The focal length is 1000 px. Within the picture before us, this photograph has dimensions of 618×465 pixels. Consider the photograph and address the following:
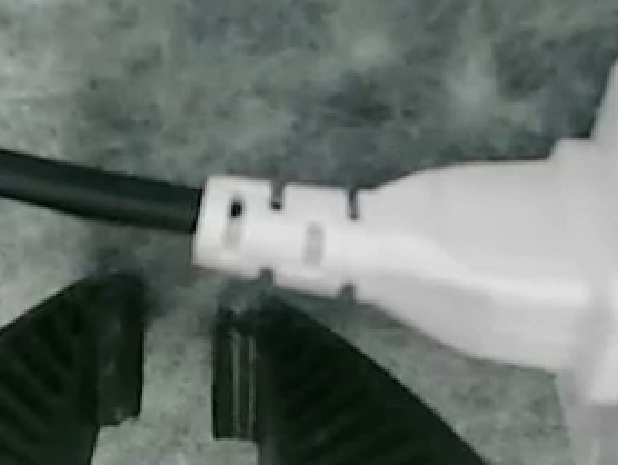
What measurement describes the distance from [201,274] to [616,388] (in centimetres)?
4.6

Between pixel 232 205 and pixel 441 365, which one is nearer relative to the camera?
pixel 232 205

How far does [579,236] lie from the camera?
0.296 ft

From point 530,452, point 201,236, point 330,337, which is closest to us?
point 201,236

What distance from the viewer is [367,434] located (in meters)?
0.10

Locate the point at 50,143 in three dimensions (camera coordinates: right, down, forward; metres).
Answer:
(-0.027, -0.009, 0.104)

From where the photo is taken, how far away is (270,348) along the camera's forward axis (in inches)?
4.37

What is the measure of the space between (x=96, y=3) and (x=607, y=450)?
6.6 centimetres

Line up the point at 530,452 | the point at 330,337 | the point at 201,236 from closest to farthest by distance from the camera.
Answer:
the point at 201,236 < the point at 330,337 < the point at 530,452

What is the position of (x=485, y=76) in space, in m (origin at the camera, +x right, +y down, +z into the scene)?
(0.017, -0.015, 0.099)

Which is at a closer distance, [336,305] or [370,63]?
[370,63]

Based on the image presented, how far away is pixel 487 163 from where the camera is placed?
106 mm

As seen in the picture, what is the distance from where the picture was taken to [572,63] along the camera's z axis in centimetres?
9.8

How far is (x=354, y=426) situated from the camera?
0.10 metres

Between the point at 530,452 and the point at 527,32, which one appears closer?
the point at 527,32

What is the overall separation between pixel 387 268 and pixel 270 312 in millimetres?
29

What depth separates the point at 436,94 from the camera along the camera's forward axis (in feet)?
0.33

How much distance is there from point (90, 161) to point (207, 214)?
0.064 ft

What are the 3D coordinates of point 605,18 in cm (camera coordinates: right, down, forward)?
(2.8, -2.0, 9.5)

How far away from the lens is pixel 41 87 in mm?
99

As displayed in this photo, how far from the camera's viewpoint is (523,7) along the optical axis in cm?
9.4

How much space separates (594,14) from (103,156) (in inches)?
2.01
